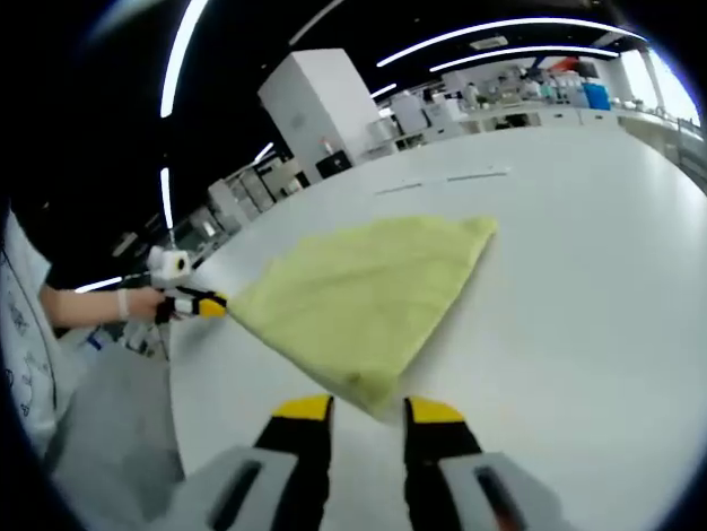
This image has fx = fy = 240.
Which one is closer to the lens, the point at <340, 87> or the point at <442, 238>, in this image?
the point at <442, 238>
Which one is closer to the lens, the point at <500, 159> or the point at <543, 297>, in this image?
the point at <543, 297>
Which one is closer to the lens, the point at <512, 259> or the point at <232, 210>, in this image?
the point at <512, 259>
Depth reading at the point at <538, 403>? Say it as you would aloud.
seventy-six millimetres
Taking depth into account, what's the distance between the point at <512, 259> and the point at <543, 297>? Say it as you would aloud.
fifty-three millimetres
How far would I have to move to get from the point at <340, 87> to the point at <442, 238> in a straight line? Say it as you would aloud.
three thousand three hundred thirty-four millimetres
